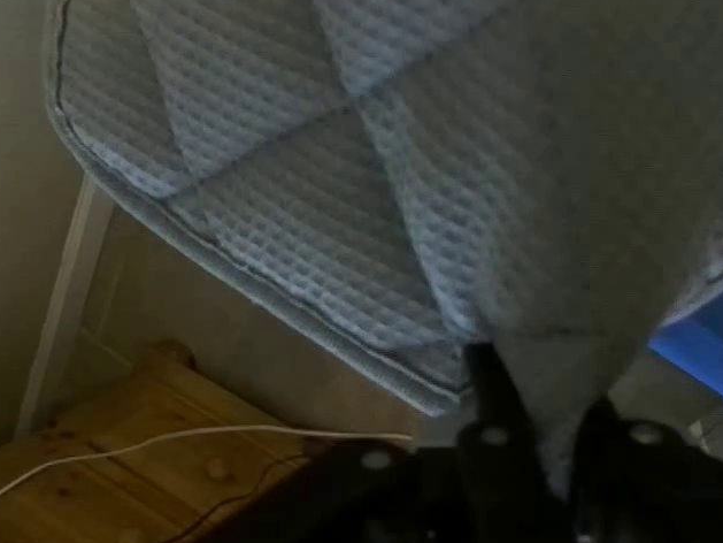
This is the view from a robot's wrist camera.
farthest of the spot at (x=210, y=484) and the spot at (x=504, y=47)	The spot at (x=210, y=484).
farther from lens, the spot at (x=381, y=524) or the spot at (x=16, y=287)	The spot at (x=16, y=287).
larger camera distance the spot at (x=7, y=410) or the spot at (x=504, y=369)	The spot at (x=7, y=410).
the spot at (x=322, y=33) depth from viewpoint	19.1 cm.
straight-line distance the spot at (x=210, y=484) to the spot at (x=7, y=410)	61.4 cm.
